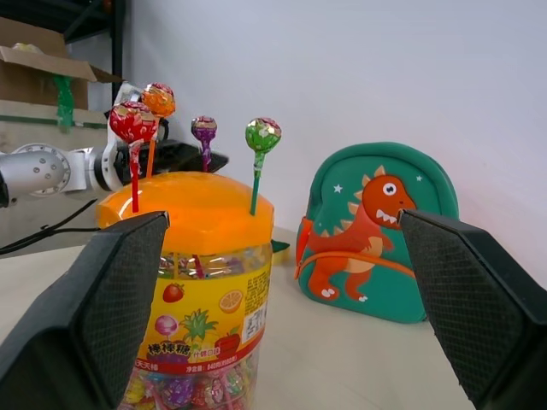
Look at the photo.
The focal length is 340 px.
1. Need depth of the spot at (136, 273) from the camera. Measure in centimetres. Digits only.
7.7
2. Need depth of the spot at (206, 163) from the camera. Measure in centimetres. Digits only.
31.2
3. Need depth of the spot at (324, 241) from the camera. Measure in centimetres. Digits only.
52.2
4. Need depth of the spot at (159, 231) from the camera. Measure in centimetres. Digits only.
9.5
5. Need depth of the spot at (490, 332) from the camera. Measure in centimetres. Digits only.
6.3
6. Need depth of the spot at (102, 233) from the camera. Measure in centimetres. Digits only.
7.7
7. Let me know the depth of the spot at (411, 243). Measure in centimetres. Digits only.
9.5
